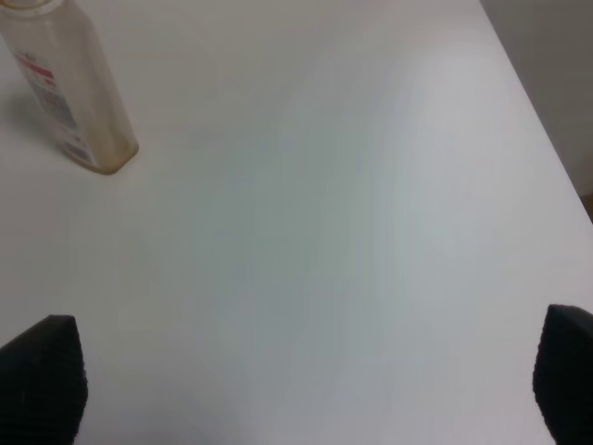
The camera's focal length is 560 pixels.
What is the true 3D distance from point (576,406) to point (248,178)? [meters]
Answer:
Somewhere around 0.332m.
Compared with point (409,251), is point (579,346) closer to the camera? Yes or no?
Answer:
Yes
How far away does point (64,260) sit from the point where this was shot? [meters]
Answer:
Roughly 0.381m.
